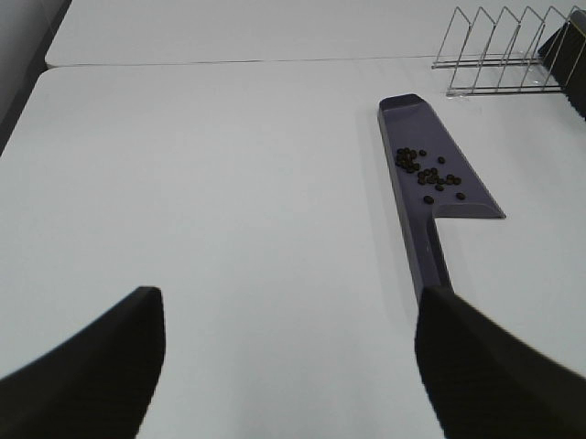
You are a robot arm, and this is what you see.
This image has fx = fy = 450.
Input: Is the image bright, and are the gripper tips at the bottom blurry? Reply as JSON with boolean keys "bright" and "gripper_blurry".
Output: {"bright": true, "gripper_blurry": true}
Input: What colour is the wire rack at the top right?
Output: Silver-grey
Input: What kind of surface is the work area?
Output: It's a plain, smooth white tabletop.
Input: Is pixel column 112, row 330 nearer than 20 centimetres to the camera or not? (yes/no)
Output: Yes.
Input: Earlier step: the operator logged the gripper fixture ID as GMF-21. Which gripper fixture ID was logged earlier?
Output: The logged gripper fixture ID was GMF-21.
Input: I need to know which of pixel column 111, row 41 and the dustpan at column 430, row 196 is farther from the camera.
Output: That would be pixel column 111, row 41.
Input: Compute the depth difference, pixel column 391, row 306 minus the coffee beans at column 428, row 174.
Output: Around -11 centimetres, I think.
